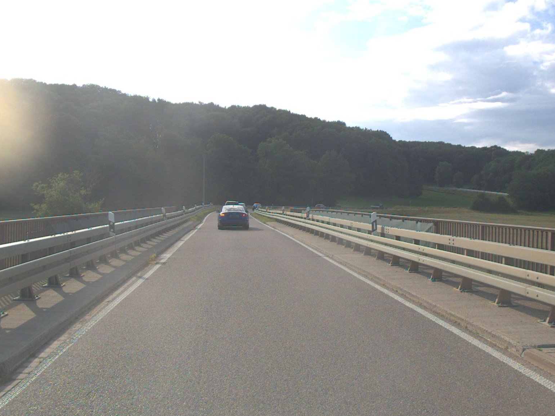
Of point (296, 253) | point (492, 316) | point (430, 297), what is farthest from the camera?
point (296, 253)

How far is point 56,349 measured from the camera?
6.01 metres

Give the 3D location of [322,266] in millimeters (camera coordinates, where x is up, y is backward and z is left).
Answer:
(-1258, -13157, -1023)

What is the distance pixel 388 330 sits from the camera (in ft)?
21.9

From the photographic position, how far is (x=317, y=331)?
6.63m

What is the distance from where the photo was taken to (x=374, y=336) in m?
6.48

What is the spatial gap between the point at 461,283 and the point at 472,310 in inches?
82.1

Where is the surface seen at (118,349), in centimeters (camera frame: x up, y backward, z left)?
(-136, -593, 161)

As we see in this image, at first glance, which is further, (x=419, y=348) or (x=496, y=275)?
(x=496, y=275)

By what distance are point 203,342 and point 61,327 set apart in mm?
1972

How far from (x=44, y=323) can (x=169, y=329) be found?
140 cm

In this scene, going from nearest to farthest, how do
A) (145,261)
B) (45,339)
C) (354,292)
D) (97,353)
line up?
(97,353) < (45,339) < (354,292) < (145,261)

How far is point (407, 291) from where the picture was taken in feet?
31.3

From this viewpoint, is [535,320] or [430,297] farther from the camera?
[430,297]

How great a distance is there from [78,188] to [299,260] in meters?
34.9

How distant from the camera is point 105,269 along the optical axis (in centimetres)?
1171

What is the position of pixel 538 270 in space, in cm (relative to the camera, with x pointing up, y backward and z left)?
(-70, -677, -305)

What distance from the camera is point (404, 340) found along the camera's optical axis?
625cm

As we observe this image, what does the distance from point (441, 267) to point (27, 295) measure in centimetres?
701

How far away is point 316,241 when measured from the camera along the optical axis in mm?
19996

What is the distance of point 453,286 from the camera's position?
30.4 feet

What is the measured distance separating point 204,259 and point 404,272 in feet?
18.9

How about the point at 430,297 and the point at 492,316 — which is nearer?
the point at 492,316
